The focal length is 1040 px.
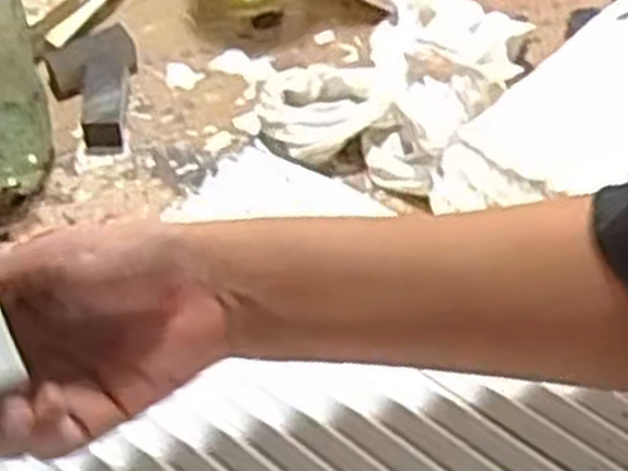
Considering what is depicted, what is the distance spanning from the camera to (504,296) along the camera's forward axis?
1.352 ft

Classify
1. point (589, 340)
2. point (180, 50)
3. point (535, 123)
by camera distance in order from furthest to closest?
point (180, 50) → point (535, 123) → point (589, 340)

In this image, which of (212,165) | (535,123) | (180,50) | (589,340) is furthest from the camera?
(180,50)

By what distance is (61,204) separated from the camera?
711mm

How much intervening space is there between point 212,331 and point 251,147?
0.338 metres

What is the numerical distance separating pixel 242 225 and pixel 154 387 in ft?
0.248

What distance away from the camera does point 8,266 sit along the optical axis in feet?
1.321

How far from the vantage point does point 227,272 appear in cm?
41.6

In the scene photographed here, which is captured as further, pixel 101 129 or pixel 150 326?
pixel 101 129

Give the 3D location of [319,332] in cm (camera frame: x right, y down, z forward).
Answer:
(0.2, 4.0, 42.8)

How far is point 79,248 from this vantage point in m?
0.405

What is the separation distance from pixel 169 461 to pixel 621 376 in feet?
0.649

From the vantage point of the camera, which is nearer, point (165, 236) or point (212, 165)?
point (165, 236)

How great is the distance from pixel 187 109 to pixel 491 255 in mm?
402

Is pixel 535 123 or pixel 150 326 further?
pixel 535 123

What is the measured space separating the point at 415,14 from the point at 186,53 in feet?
0.576

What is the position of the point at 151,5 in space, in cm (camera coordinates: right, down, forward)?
(-13.2, -18.6, 84.6)

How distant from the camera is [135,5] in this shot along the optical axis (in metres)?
0.840

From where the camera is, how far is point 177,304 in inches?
16.32

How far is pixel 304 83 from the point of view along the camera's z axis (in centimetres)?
75.1

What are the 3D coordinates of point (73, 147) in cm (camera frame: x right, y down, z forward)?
(-17.4, -6.4, 74.5)

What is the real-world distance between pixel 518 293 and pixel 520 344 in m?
0.020

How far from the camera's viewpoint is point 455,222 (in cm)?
43.0
